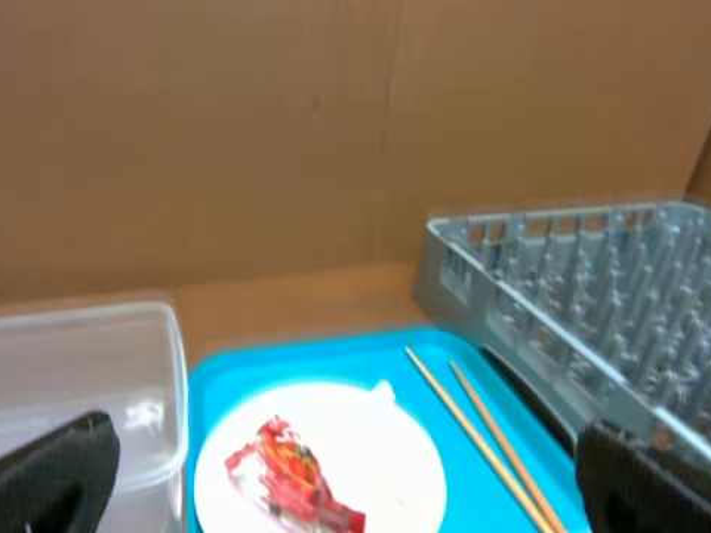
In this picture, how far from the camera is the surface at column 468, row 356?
51.9cm
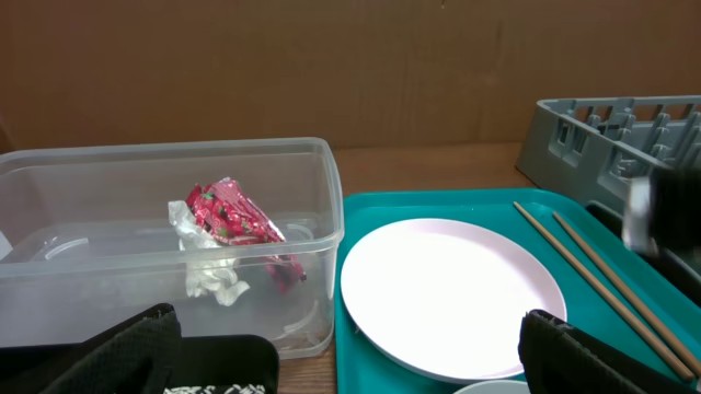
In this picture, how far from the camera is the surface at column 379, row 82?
57.2cm
